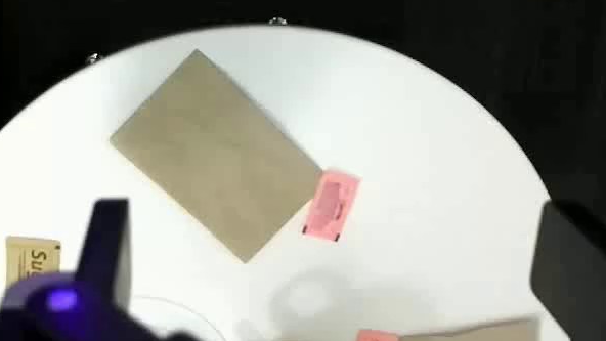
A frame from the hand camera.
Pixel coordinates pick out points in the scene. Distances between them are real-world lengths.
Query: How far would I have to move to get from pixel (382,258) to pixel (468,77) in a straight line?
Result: About 32.9 inches
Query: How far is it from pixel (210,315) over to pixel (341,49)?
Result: About 10.4 inches
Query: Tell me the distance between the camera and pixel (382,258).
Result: About 27.4 inches
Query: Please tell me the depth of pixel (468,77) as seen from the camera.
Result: About 57.4 inches
